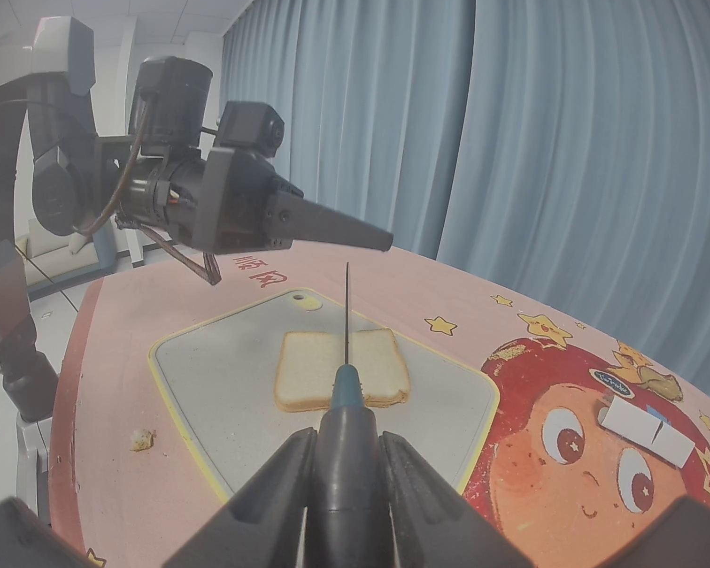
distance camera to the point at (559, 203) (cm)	64
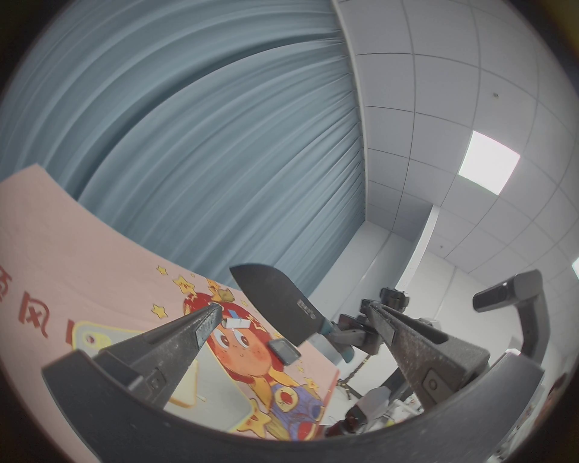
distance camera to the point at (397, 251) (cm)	259
